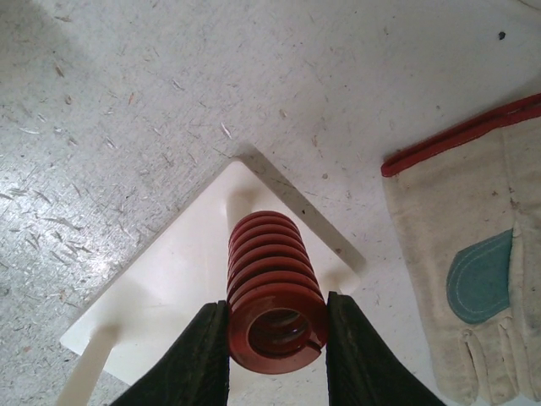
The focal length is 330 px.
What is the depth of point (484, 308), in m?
0.25
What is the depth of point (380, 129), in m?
0.21
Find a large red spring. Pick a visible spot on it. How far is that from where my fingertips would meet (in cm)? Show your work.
Where the fingertips would meet: pixel (271, 314), depth ≈ 9.6 cm
Large red spring: pixel (279, 325), depth ≈ 9.8 cm
Forward = object depth - fingertip depth = 9.8 - 9.6 = 0.2 cm
Right of the fingertips ≈ 0.2 cm
Down from the fingertips ≈ 0.4 cm
Total distance = √(forward² + right² + down²) = √(0.2² + 0.2² + 0.4²) = 0.5 cm
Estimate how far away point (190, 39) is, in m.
0.18
